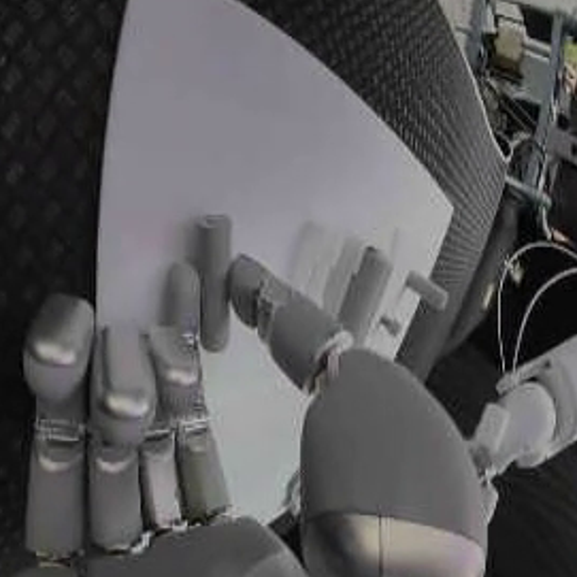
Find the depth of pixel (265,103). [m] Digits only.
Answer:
0.121
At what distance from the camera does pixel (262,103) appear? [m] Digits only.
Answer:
0.120
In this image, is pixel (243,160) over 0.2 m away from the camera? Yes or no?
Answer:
No
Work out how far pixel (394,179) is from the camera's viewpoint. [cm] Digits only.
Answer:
21.8
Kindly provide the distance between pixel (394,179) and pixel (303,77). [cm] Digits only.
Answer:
11.6
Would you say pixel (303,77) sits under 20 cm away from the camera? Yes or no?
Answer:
Yes
